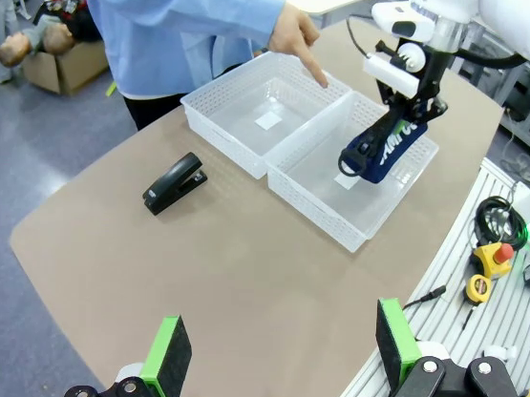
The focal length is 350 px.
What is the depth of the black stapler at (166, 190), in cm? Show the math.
True span ~ 11.6 cm
Edge pixels: (147, 206), (201, 163)
Span in pixels = sqrt((201 - 147)**2 + (206 - 163)**2) = 69 px
Depth = focal length * true span / span in pixels = 350 * 11.6 / 69 = 58.8 cm
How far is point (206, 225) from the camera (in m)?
0.57
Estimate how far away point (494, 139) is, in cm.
209.2
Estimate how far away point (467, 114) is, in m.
0.80
